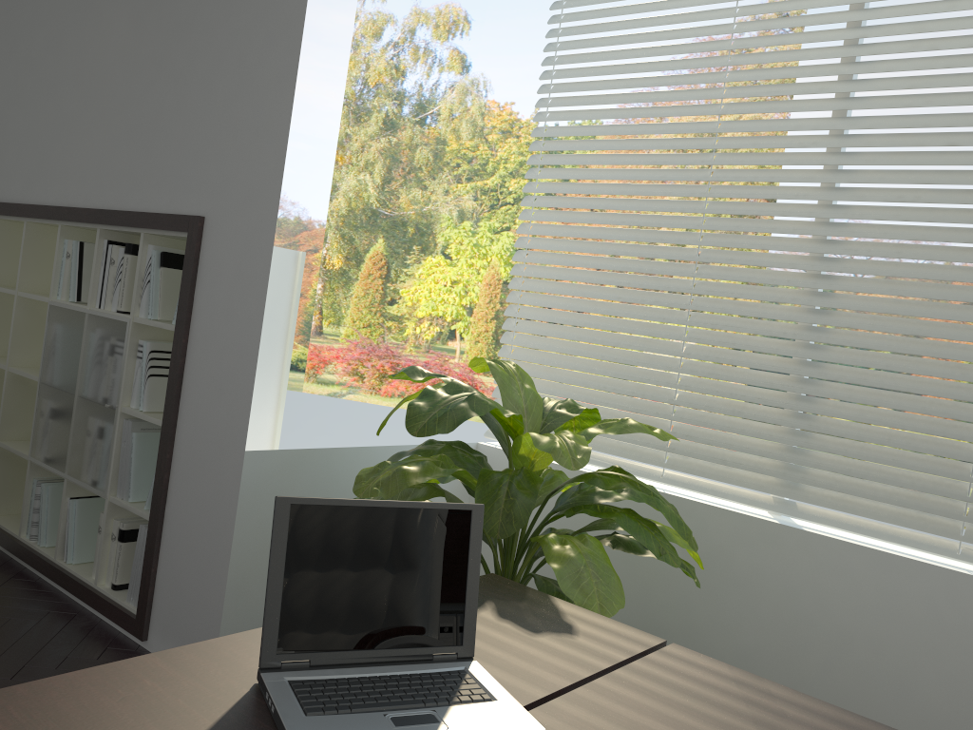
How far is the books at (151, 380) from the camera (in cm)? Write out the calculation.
Endpoints: (155, 341), (147, 412)
Real size ≈ 27.5 cm
Apparent size = sqrt((155 - 147)^2 + (412 - 341)^2) = 71 px
Focal length ≈ 840 px
Distance from the camera = focal length * real size / apparent size = 840 * 27.5 / 71 = 325.4 cm
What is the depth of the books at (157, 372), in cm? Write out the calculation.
Endpoints: (154, 341), (154, 412)
Real size ≈ 27.1 cm
Apparent size = 412 - 341 = 71 px
Distance from the camera = focal length * real size / apparent size = 840 * 27.1 / 71 = 320.6 cm
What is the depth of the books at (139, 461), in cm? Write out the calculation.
Endpoints: (143, 422), (134, 503)
Real size ≈ 31.0 cm
Apparent size = sqrt((143 - 134)^2 + (503 - 422)^2) = 81 px
Distance from the camera = focal length * real size / apparent size = 840 * 31.0 / 81 = 321.5 cm
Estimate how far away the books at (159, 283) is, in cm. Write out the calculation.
Endpoints: (167, 248), (155, 320)
Real size ≈ 27.9 cm
Apparent size = sqrt((167 - 155)^2 + (320 - 248)^2) = 73 px
Distance from the camera = focal length * real size / apparent size = 840 * 27.9 / 73 = 321.0 cm
